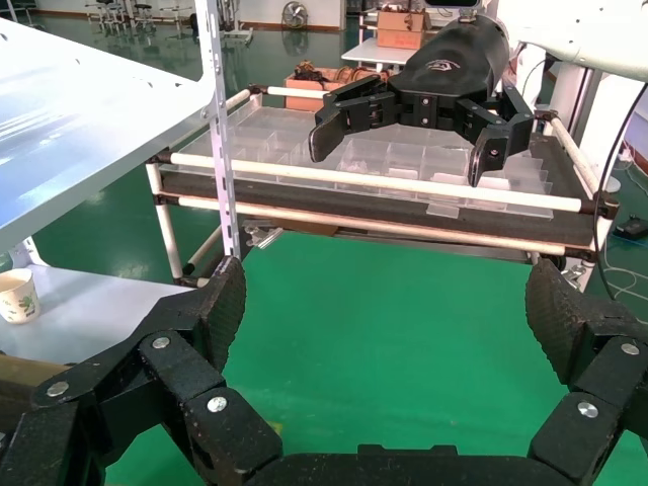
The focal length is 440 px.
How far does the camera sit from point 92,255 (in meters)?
2.287

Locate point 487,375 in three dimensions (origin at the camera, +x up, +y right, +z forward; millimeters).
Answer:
(-186, 230, 597)

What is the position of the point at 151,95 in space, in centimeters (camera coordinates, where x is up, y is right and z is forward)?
(24.4, -28.4, 76.0)

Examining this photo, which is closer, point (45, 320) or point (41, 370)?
point (41, 370)

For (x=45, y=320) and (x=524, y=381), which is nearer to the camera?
(x=524, y=381)

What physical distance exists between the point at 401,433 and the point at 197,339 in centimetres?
47.3

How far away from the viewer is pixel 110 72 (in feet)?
2.450

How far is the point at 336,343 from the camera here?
0.652 m

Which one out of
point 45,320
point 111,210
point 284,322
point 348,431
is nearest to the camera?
point 348,431

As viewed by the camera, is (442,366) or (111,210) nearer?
(442,366)

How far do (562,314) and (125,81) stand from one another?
790 millimetres

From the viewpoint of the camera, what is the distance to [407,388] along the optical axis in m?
0.582

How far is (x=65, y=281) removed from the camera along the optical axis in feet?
3.236

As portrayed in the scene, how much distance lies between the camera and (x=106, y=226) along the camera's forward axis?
2.517 metres

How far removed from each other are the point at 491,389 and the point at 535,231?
546mm

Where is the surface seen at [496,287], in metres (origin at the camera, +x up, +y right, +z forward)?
(-0.079, 0.309, 0.761)

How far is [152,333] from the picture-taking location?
0.378ft

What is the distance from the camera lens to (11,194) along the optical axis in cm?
53.6

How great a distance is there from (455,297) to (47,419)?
711 millimetres

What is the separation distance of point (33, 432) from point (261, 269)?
0.722m

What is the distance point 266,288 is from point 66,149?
34.8 cm

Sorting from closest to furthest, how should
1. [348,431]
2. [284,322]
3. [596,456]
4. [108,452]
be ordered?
[596,456]
[108,452]
[348,431]
[284,322]

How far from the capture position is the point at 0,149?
1.975 ft
